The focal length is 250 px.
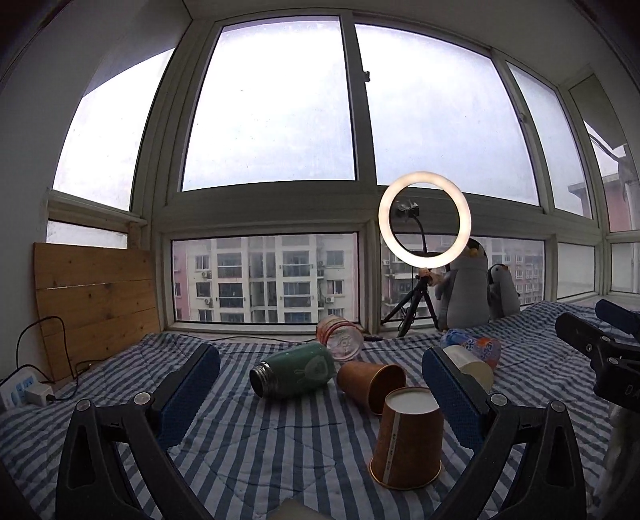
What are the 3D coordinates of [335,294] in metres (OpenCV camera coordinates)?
(0.045, 0.069, 0.786)

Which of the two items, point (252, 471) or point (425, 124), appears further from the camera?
point (425, 124)

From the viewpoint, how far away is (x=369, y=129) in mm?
712

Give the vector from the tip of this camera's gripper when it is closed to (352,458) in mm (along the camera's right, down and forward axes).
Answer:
(33, 160, 73)

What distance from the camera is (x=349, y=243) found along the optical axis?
77.7 centimetres

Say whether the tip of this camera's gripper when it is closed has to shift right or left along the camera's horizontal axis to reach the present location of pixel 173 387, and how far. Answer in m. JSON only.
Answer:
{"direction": "left", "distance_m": 0.052}

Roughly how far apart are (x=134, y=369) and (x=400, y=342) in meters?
0.619

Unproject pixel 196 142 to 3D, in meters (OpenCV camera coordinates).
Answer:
(-0.447, -0.468, 0.713)

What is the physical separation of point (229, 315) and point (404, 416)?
2.367ft

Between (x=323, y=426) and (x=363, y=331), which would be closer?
(x=323, y=426)

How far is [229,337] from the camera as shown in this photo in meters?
0.707

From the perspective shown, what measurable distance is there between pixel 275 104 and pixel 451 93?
2.521ft

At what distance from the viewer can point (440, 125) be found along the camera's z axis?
763mm

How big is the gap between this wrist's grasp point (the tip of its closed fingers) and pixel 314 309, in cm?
66.2

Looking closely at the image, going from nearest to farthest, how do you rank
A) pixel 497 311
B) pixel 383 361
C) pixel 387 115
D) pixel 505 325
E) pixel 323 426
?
pixel 323 426, pixel 383 361, pixel 505 325, pixel 497 311, pixel 387 115

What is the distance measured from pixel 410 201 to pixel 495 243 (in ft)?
1.426

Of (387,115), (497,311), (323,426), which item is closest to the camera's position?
(323,426)

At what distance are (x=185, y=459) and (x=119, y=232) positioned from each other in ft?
2.276

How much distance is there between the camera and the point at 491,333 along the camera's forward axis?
1.793 ft

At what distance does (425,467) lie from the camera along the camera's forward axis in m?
0.150

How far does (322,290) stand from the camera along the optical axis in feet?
2.574

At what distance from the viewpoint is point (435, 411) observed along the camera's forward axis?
0.157 metres

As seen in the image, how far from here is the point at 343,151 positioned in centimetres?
72.7

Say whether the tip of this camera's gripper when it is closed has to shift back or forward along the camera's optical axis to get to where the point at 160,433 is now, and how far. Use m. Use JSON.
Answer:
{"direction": "back", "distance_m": 0.077}

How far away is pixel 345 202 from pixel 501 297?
61.1 centimetres

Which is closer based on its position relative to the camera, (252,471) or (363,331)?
(252,471)

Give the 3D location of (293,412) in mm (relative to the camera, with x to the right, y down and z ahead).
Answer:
(-39, 194, 303)
